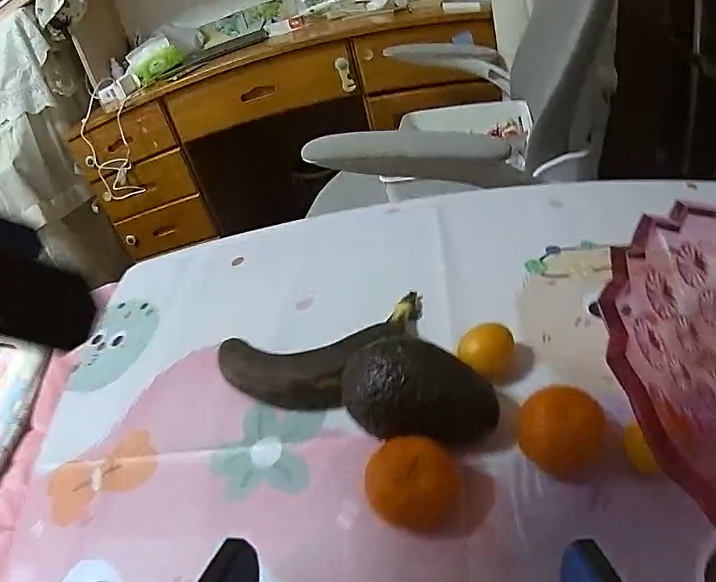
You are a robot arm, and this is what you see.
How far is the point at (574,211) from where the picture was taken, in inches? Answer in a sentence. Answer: Along the camera's viewing axis, the point at (574,211) is 15.9 in out.
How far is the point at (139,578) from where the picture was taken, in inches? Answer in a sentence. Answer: Along the camera's viewing axis, the point at (139,578) is 9.2 in out.
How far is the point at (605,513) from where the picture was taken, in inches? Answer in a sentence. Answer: Along the camera's viewing axis, the point at (605,513) is 7.9 in out.
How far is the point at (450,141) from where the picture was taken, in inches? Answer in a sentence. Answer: Along the camera's viewing axis, the point at (450,141) is 21.0 in out.
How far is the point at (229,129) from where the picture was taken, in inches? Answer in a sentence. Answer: Along the camera's viewing axis, the point at (229,129) is 51.2 in out.
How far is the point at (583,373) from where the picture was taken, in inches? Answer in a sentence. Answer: Along the camera's viewing axis, the point at (583,373) is 10.6 in out.
